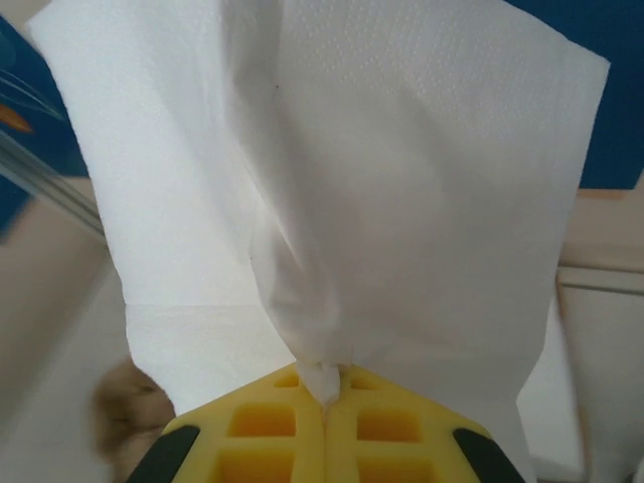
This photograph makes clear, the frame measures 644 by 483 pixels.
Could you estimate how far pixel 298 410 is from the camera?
2.72 inches

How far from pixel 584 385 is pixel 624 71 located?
0.934ft

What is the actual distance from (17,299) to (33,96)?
368 mm

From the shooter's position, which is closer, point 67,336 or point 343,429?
point 343,429

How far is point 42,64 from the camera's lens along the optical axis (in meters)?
0.420

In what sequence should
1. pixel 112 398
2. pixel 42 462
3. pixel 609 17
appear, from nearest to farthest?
1. pixel 609 17
2. pixel 112 398
3. pixel 42 462

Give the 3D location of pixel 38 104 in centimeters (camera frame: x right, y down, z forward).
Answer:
(-35.3, -17.2, 49.1)

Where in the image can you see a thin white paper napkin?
[352,181]

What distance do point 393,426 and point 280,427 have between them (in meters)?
0.021

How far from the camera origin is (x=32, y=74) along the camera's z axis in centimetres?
43.9

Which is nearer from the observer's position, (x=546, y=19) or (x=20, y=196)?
(x=546, y=19)

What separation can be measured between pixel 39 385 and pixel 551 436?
27.57 inches

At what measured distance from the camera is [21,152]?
0.620m

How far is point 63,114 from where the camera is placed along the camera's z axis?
49.3 centimetres

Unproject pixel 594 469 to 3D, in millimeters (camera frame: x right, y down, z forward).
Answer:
(241, 200, 344)

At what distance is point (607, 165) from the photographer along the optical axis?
12.56 inches

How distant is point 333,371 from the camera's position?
8.2cm

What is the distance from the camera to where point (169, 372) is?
0.410ft
